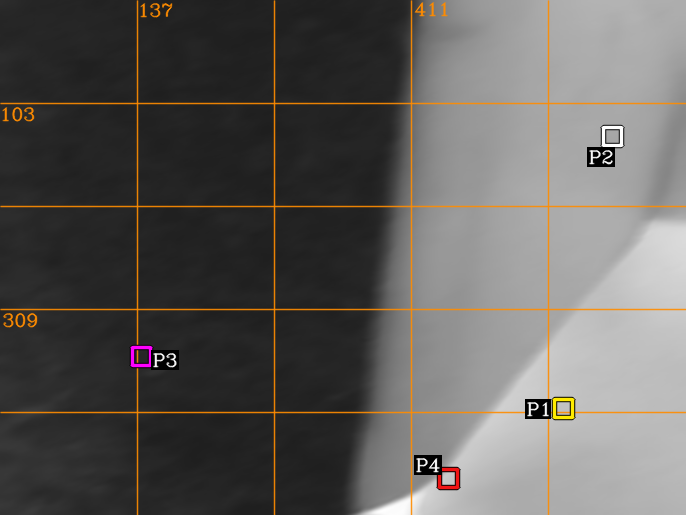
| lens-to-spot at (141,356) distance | 0.04 meters. |
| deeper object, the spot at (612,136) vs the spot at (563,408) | The spot at (563,408). |
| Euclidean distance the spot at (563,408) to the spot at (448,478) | 0.02 meters. |
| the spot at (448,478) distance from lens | 0.10 meters. |
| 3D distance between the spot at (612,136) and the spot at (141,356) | 0.04 meters. |
